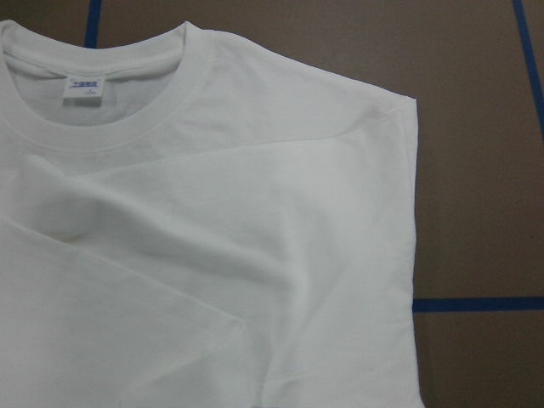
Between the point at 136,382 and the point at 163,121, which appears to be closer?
the point at 136,382

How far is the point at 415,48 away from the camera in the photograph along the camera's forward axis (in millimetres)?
356

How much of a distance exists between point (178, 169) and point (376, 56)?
201 millimetres

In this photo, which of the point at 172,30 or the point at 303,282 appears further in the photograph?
the point at 172,30

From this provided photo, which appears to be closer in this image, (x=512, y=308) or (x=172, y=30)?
(x=512, y=308)

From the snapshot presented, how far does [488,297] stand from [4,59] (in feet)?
1.389

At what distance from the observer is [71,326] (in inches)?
10.19

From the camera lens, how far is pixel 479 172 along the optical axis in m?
0.326

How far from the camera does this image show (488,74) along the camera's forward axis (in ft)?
1.166

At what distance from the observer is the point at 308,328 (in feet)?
0.893

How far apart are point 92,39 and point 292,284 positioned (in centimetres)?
26.0

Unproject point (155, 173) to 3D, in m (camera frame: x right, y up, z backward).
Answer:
(-0.089, 0.022, -0.299)

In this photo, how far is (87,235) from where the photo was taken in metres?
0.278

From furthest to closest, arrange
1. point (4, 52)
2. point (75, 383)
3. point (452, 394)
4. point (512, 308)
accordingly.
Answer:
point (4, 52)
point (512, 308)
point (452, 394)
point (75, 383)

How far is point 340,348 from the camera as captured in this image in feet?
0.884

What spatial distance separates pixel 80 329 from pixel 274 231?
146mm

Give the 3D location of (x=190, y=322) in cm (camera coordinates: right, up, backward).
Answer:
(-5.6, -8.1, -26.6)

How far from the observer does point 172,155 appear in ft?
1.001

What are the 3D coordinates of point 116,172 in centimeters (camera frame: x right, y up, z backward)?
(-11.8, 2.2, -29.7)

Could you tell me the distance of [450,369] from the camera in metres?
0.280

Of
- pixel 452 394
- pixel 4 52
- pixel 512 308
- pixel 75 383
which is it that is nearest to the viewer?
pixel 75 383

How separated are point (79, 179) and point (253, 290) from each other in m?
0.153

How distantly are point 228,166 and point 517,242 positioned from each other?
237 millimetres
